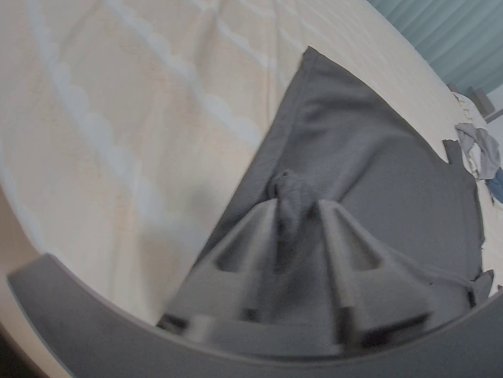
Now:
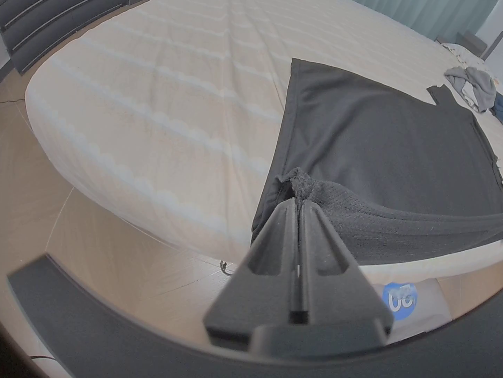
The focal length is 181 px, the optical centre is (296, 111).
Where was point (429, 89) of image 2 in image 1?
[444, 142]
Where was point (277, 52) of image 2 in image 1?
[288, 31]
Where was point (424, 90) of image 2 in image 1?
[440, 141]
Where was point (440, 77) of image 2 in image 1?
[452, 129]
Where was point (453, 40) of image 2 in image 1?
[464, 92]
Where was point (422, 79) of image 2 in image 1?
[438, 127]
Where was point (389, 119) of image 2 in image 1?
[408, 177]
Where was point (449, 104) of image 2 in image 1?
[459, 165]
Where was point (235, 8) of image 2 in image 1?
out of view
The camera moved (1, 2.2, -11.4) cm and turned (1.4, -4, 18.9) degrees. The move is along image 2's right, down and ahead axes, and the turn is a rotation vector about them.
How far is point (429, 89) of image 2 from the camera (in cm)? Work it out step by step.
In image 1: (444, 142)
Lens distortion: too large to triangulate
Depth by eye: about 45.7 cm
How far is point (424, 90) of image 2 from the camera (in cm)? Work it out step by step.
In image 1: (440, 141)
Lens distortion: too large to triangulate
Depth by eye: about 45.2 cm
